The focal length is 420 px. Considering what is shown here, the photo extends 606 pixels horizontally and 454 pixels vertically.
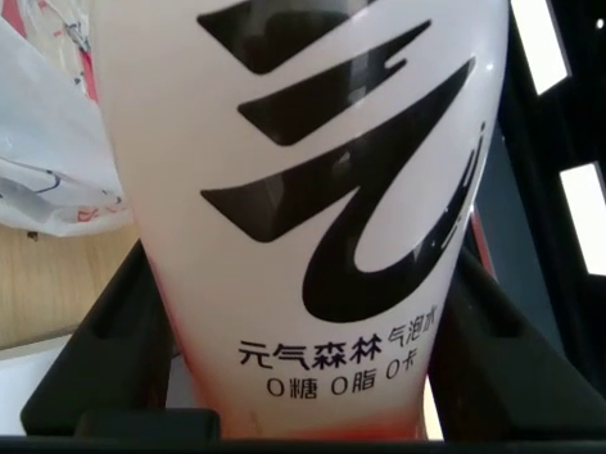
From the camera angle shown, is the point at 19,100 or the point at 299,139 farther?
the point at 19,100

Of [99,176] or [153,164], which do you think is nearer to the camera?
[153,164]

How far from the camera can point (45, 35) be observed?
0.704 ft

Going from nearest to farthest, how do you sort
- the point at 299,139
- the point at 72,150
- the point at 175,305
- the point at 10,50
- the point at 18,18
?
the point at 299,139 < the point at 175,305 < the point at 10,50 < the point at 72,150 < the point at 18,18

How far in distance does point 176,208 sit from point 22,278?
131 mm

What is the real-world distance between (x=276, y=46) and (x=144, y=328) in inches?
2.30

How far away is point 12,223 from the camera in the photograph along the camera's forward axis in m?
0.141

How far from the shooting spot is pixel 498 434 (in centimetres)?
7.1

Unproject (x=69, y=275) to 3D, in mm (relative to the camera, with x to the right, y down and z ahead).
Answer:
(-107, 22, 184)

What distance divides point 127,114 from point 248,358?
0.145 feet

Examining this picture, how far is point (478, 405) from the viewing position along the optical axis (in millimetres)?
78

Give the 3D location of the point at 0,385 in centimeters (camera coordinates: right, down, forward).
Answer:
(-6.6, 3.5, 8.6)

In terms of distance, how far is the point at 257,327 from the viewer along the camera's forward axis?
6.9 cm

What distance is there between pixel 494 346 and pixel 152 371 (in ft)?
0.210

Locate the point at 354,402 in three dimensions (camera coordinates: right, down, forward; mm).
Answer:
(9, 32, 78)

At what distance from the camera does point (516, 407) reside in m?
0.070

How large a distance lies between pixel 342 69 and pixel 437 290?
0.042 meters

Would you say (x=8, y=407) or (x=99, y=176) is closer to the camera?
(x=8, y=407)

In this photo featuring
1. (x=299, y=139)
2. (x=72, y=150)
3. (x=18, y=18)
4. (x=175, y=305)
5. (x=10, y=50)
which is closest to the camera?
(x=299, y=139)

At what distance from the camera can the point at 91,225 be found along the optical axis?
6.99 inches

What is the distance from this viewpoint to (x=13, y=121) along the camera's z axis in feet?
0.425

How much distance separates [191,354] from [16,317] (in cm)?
10.7

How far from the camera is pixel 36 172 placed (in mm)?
143
